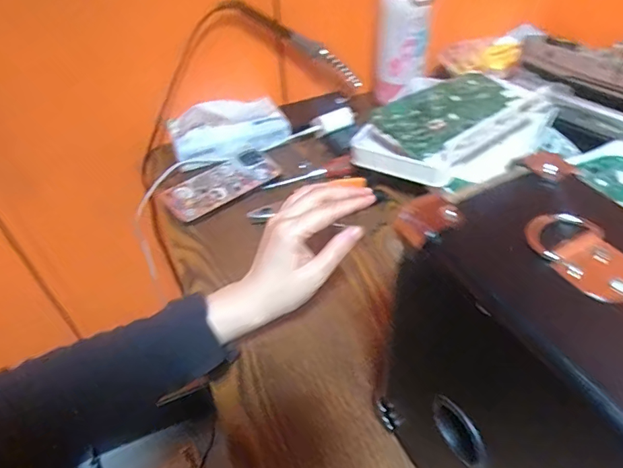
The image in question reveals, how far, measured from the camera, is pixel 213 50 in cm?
59.0

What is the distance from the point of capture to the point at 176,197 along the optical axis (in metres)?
0.555

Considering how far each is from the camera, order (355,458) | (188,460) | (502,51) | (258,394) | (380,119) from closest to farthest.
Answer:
(355,458), (258,394), (380,119), (502,51), (188,460)

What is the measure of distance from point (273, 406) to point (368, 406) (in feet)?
0.257

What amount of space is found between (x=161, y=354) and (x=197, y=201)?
235 millimetres

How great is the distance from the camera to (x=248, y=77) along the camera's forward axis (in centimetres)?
68.9

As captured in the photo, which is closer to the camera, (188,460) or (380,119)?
(380,119)

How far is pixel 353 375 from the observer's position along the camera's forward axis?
1.278ft

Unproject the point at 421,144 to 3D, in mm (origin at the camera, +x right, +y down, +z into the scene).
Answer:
(120, -98, 501)

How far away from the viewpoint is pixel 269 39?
0.649 m

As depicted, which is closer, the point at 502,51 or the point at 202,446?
the point at 502,51

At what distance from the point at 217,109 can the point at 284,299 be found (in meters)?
0.326

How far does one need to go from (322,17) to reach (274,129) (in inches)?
7.49

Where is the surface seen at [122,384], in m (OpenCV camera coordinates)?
(-0.146, 0.116, 0.354)

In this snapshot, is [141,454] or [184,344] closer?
[184,344]

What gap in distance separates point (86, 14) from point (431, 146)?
34.2cm

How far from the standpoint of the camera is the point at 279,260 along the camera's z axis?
0.353 m

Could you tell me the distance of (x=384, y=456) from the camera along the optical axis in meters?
0.345

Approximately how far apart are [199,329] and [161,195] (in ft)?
0.815

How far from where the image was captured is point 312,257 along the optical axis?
363 millimetres

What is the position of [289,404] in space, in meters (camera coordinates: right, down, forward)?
(-0.018, 0.140, 0.377)

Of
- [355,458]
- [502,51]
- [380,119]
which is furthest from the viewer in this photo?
[502,51]

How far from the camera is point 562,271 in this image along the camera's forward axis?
0.613ft
